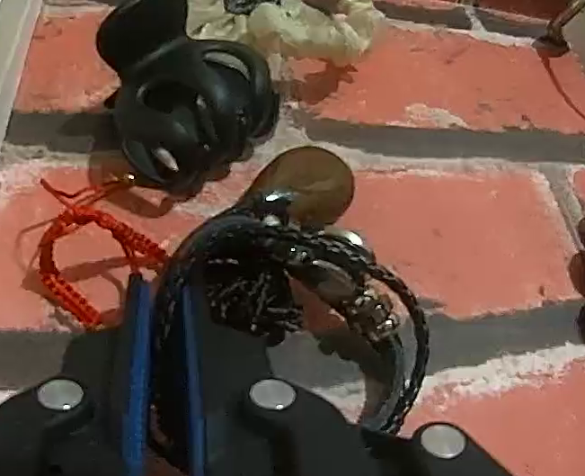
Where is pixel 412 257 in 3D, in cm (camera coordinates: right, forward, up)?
(3.7, 16.7, -0.7)

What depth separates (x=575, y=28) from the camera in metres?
0.23

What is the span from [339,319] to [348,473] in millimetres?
82

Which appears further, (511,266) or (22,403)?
(511,266)

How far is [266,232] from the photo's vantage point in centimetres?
13.2

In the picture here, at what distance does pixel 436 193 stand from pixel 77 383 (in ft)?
0.45

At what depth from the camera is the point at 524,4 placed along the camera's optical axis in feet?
0.87

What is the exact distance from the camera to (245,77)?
0.489ft

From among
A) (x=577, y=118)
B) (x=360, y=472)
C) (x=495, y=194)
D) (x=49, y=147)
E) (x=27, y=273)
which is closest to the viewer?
(x=360, y=472)

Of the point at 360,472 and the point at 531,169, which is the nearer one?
the point at 360,472

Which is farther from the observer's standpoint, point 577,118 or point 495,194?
point 577,118

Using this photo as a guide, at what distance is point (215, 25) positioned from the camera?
18.2cm

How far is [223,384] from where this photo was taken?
88mm

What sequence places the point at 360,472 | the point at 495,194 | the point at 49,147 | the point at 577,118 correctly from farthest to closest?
the point at 577,118 → the point at 495,194 → the point at 49,147 → the point at 360,472

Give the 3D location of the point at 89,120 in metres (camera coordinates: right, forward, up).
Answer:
(-0.066, 0.168, 0.038)

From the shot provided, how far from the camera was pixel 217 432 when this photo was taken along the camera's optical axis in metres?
0.08

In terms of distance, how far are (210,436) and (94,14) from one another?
181 millimetres

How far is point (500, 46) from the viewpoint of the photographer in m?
0.25

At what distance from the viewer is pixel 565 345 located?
0.16 m

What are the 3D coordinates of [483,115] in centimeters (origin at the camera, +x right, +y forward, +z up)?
(8.0, 21.3, 4.6)

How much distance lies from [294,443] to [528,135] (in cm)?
18.3

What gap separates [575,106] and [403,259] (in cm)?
13.9
